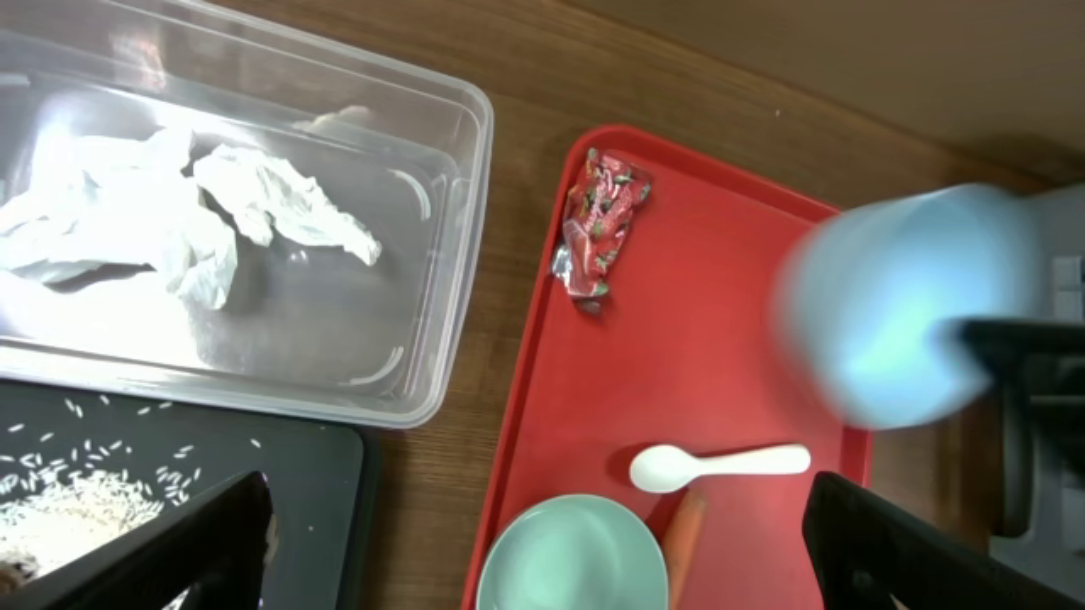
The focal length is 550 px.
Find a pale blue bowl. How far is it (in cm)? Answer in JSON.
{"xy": [573, 560], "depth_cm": 35.5}
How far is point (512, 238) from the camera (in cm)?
39.7
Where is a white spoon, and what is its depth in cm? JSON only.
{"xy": [665, 468], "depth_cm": 38.6}
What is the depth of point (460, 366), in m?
0.37
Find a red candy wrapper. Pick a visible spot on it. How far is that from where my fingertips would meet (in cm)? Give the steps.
Where the fingertips would meet: at (537, 500), depth ≈ 9.5 cm
Red candy wrapper: at (607, 194), depth ≈ 40.5 cm
Ahead = object depth − fingertip depth = 40.5 − 9.5 = 31.0 cm
Right of the fingertips ≈ 4.8 cm
Down from the fingertips ≈ -11.6 cm
Straight-line distance = √(ahead² + right² + down²) = √(31.0² + 4.8² + (-11.6)²) = 33.4 cm
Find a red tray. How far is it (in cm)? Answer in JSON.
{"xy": [665, 371], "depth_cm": 41.3}
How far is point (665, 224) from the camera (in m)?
0.43
